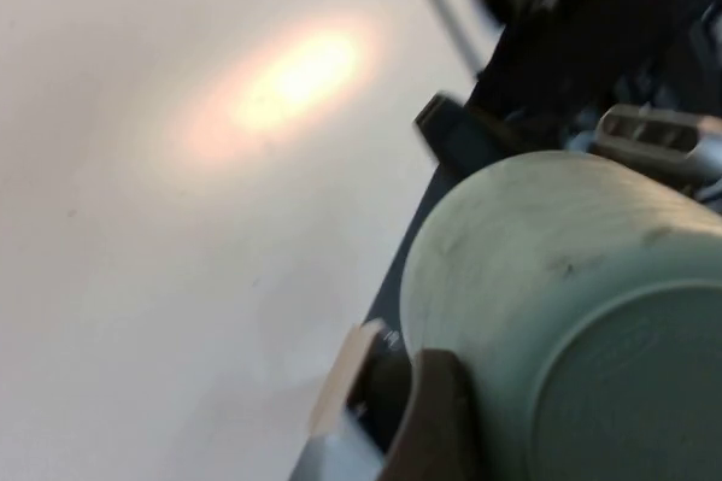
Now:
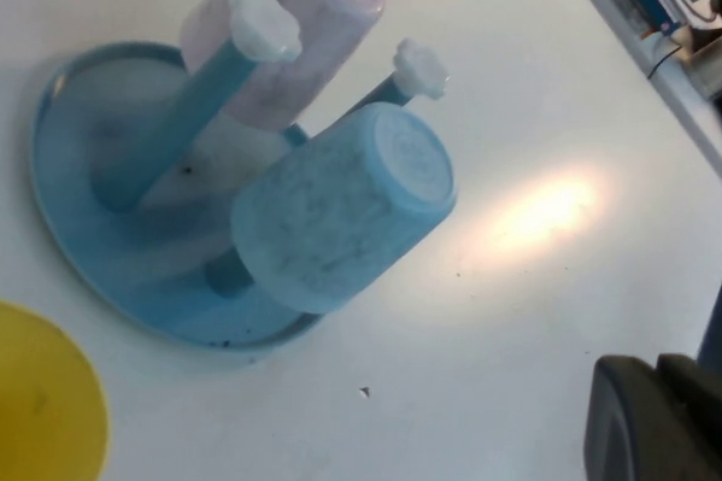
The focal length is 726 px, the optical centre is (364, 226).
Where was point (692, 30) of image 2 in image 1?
out of view
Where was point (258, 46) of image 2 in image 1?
out of view
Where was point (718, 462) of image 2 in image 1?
on the gripper
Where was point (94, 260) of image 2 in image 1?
out of view
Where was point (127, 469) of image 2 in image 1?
out of view
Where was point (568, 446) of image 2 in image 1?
[218, 399]
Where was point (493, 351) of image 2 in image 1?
[119, 303]
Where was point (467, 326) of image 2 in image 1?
[79, 278]
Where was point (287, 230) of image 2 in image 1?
out of view
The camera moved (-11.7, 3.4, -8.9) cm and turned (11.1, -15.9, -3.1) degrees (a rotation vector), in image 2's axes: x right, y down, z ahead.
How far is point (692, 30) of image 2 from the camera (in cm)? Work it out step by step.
In image 1: out of view, so can't triangulate
Depth ≈ 123.3 cm
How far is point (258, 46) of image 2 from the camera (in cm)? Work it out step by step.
In image 1: out of view, so can't triangulate
Depth ≈ 28.8 cm
